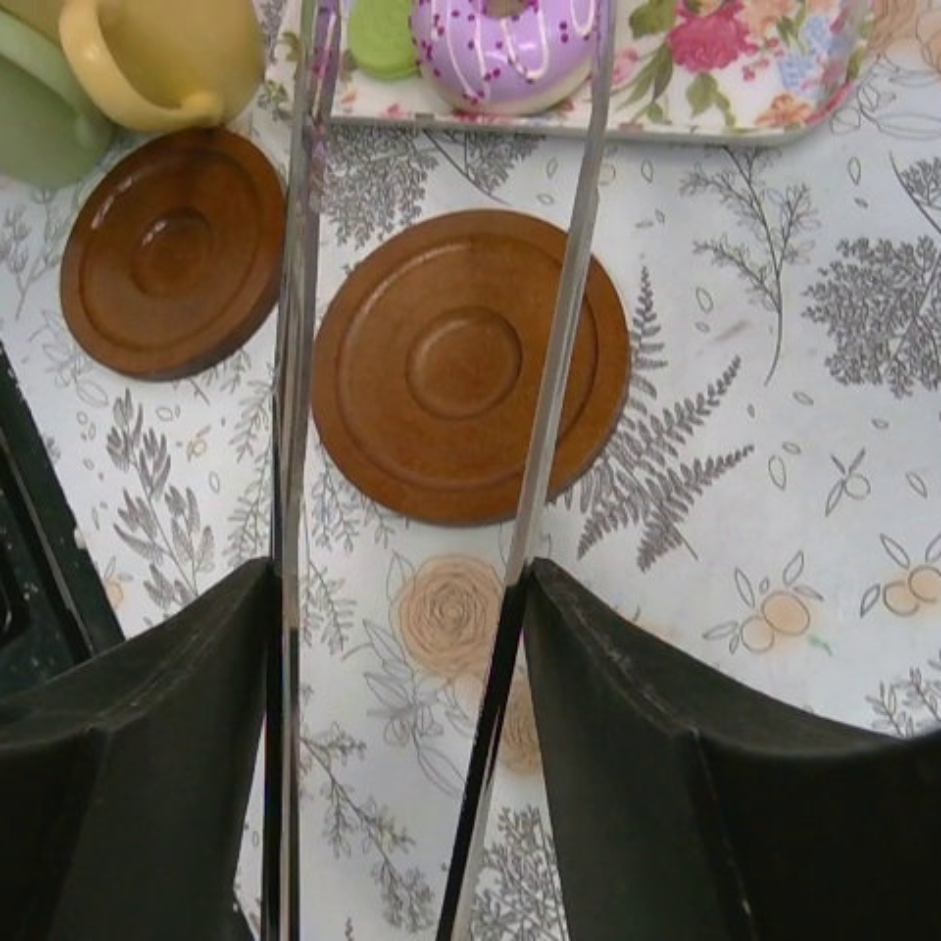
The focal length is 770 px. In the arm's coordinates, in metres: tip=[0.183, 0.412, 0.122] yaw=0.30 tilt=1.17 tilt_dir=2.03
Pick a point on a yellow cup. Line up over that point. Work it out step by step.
Yellow cup: pixel (163, 63)
Where the gripper would land: (517, 624)
Error right in the picture ≈ -0.113 m
Error up in the picture ≈ 0.203 m
Picture right, in the arm's axes = (cos(yaw), sin(yaw)) = (cos(0.30), sin(0.30)) = (0.955, 0.296)
Picture up, in the arm's axes = (-sin(yaw), cos(yaw)) = (-0.296, 0.955)
Move = error right × picture right + error up × picture up = -0.113 × (0.955, 0.296) + 0.203 × (-0.296, 0.955) = (-0.168, 0.160) m
Target = tip + move = (0.183, 0.412) + (-0.168, 0.160) = (0.015, 0.572) m
Length of the move = √((-0.168)² + 0.160²) = 0.232 m
Lined up already (within 0.02 m)? 0.232 ≥ 0.02, so no
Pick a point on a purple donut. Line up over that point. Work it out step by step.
Purple donut: pixel (516, 63)
Where the gripper would land: (517, 624)
Error right in the picture ≈ 0.015 m
Error up in the picture ≈ 0.176 m
Picture right, in the arm's axes = (cos(yaw), sin(yaw)) = (cos(0.30), sin(0.30)) = (0.955, 0.296)
Picture up, in the arm's axes = (-sin(yaw), cos(yaw)) = (-0.296, 0.955)
Move = error right × picture right + error up × picture up = 0.015 × (0.955, 0.296) + 0.176 × (-0.296, 0.955) = (-0.038, 0.173) m
Target = tip + move = (0.183, 0.412) + (-0.038, 0.173) = (0.145, 0.585) m
Length of the move = √((-0.038)² + 0.173²) = 0.177 m
Lined up already (within 0.02 m)? 0.177 ≥ 0.02, so no
